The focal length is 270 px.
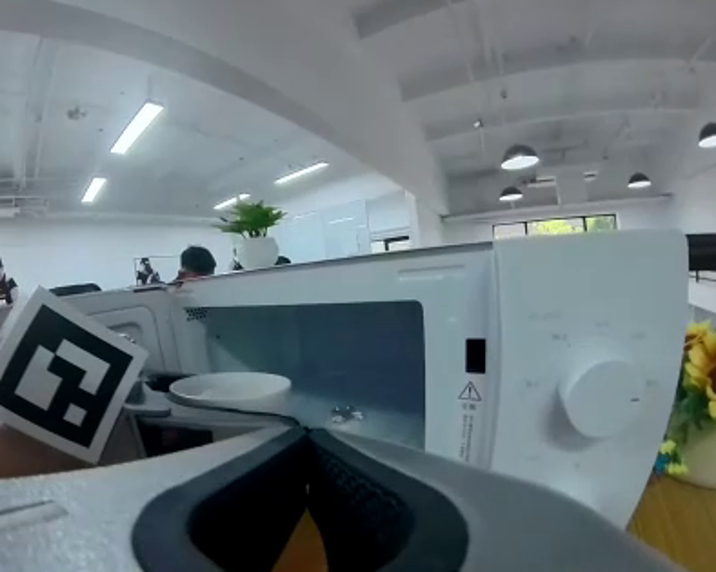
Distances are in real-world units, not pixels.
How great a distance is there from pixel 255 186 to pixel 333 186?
1.568 m

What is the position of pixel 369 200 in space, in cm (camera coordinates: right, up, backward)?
(24.7, 163.6, -520.1)

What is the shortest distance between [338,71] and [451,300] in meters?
2.808

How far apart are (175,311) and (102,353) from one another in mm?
215

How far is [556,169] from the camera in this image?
4706 millimetres

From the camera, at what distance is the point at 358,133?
245.4 centimetres

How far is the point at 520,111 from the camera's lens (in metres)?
3.757

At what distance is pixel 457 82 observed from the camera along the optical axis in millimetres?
3275

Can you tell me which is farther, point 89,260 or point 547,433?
point 89,260

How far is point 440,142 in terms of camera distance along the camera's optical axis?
4561 mm

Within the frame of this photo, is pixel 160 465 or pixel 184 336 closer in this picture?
pixel 160 465

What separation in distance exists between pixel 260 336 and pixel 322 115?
2.048 meters

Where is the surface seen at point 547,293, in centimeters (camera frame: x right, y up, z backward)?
(8.9, -0.3, -11.9)

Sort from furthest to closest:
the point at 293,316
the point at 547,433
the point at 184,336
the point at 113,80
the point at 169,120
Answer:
the point at 169,120
the point at 113,80
the point at 293,316
the point at 184,336
the point at 547,433

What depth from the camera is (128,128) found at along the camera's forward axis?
2.102 meters

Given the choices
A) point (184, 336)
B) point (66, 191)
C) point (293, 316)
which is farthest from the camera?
point (66, 191)

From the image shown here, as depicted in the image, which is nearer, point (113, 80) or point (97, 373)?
point (97, 373)

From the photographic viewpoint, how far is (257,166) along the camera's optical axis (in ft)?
15.459

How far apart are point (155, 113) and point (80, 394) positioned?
326.1 cm

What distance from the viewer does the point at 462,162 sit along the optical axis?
17.114 ft

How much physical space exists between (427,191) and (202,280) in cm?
475.3

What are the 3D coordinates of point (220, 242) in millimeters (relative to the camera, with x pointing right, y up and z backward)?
(-2993, 993, -5542)

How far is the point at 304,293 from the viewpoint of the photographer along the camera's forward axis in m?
0.214
